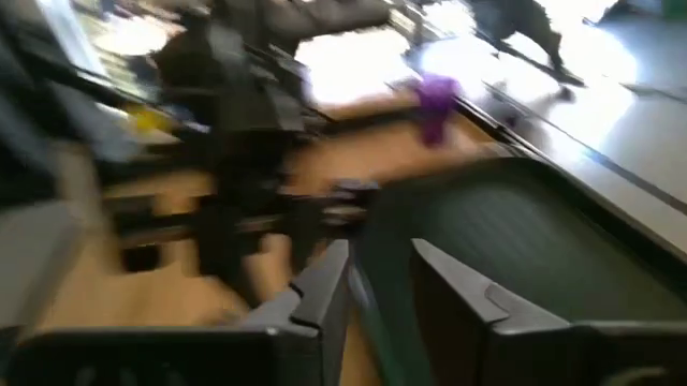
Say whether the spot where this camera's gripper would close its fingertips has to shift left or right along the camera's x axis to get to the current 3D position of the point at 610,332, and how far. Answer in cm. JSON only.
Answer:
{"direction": "right", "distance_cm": 1.6}

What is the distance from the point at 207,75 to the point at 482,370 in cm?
23.7

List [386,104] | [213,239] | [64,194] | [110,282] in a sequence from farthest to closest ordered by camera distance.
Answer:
1. [386,104]
2. [64,194]
3. [110,282]
4. [213,239]

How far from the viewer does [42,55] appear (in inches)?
20.40

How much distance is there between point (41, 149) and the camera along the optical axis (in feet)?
1.954

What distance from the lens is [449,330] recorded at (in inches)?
2.93

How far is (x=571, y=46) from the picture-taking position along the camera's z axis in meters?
3.366

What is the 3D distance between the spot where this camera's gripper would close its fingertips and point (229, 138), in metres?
0.143

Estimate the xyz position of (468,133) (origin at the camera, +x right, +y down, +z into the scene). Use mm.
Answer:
(231, -119, 674)

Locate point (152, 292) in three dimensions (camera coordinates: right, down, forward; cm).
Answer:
(-24.9, 12.4, 44.1)

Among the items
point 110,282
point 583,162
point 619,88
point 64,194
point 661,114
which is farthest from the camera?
point 619,88

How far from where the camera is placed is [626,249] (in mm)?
416

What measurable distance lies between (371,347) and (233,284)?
0.199 meters

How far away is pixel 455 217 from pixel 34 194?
29.05 inches

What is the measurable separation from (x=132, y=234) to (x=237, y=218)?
0.209 ft

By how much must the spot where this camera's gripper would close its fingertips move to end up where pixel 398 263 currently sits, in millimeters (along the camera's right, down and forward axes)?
(52, 67, 328)

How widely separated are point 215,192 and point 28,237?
0.535m

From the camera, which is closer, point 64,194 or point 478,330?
point 478,330

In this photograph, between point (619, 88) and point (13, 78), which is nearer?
point (13, 78)

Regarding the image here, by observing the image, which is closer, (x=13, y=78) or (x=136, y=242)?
(x=136, y=242)

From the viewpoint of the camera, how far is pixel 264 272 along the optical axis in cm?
44.6

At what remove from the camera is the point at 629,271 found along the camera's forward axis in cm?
39.1

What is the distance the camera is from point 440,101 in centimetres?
60.3

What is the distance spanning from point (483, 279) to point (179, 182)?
656 millimetres

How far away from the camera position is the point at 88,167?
61.8 cm

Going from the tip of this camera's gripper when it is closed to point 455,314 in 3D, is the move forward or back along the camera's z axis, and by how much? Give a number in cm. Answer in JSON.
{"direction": "back", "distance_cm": 3.9}

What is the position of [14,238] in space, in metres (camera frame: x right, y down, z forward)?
(-0.537, 0.070, 0.556)
